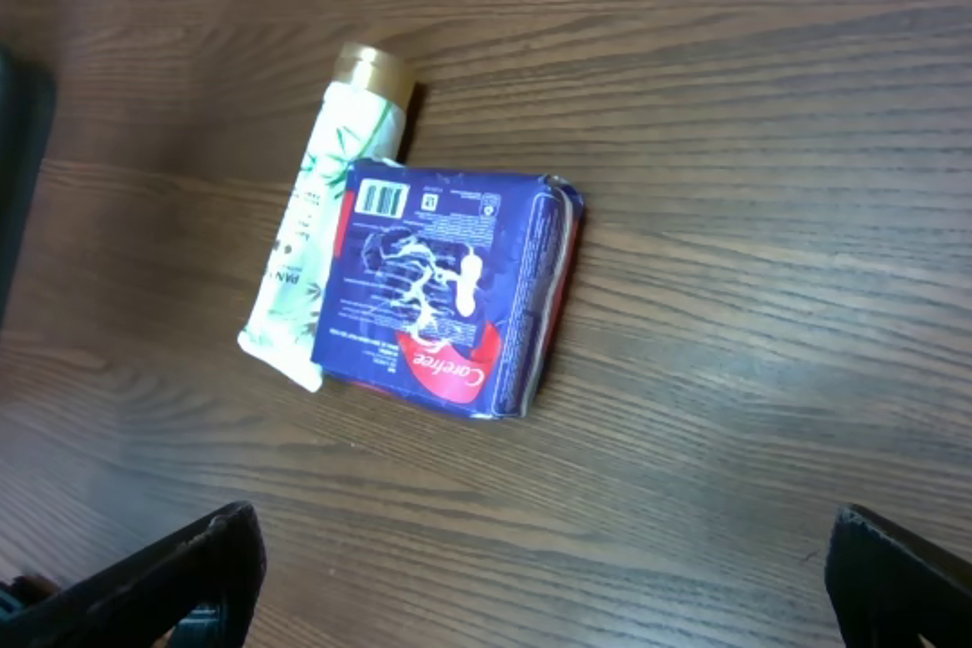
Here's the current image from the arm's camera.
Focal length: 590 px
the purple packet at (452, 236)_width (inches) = 4.9
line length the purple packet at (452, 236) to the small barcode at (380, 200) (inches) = 2.0
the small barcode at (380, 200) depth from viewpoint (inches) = 12.2
